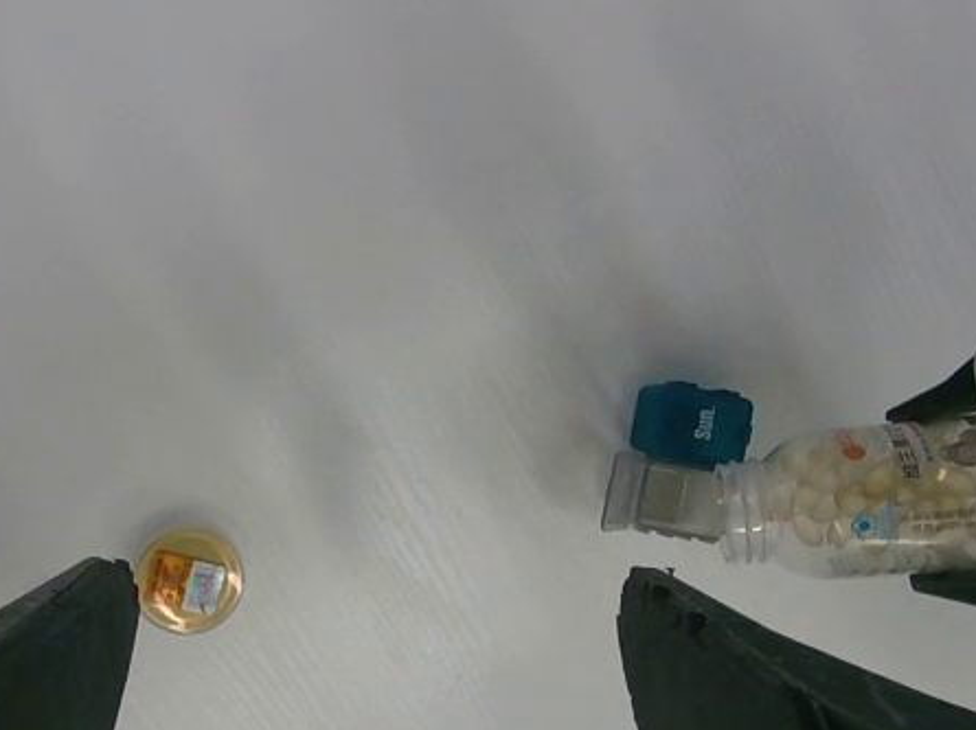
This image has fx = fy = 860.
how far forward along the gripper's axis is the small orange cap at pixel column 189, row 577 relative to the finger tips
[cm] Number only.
8.7

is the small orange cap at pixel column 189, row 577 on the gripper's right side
Nope

